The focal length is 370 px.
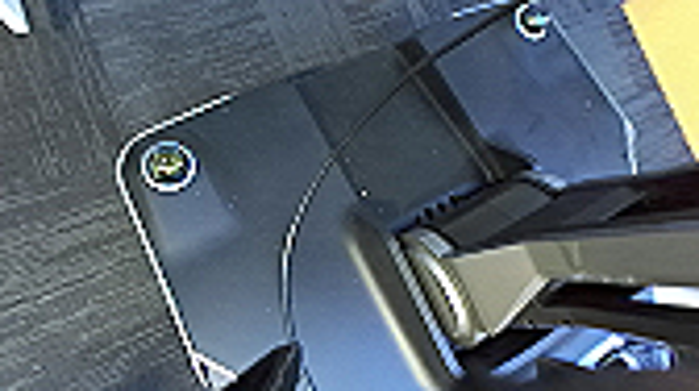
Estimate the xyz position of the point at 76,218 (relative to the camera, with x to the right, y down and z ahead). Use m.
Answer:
(-0.444, 0.021, 0.615)

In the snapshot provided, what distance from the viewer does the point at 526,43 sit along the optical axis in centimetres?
54.9

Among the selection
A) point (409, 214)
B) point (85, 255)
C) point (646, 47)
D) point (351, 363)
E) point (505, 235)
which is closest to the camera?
point (505, 235)

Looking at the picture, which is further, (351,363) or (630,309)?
(351,363)

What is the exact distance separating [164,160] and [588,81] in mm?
595

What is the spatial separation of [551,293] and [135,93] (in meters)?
0.715

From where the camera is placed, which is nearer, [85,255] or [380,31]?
[85,255]

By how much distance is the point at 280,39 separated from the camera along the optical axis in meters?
0.752

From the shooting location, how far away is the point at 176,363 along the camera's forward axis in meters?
0.613

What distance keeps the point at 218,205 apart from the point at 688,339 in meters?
0.390

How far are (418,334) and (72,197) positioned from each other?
597 millimetres

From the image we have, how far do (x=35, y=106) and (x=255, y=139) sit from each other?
18.54 inches

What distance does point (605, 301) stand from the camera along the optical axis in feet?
0.804

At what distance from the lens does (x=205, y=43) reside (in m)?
0.716

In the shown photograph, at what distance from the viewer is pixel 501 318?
30.0cm

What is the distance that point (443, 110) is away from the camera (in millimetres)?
527

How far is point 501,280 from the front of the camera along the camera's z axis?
28.5 cm

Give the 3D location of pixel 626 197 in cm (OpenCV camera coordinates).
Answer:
(20.5, -0.6, 27.0)

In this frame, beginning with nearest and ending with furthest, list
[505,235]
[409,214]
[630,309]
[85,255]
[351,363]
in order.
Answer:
[630,309] → [505,235] → [351,363] → [409,214] → [85,255]

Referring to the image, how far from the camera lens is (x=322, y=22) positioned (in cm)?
77.9

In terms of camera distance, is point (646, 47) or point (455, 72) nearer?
point (455, 72)

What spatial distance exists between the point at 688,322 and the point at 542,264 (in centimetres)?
7.7

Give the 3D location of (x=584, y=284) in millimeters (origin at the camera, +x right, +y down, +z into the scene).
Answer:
(178, 59, 276)
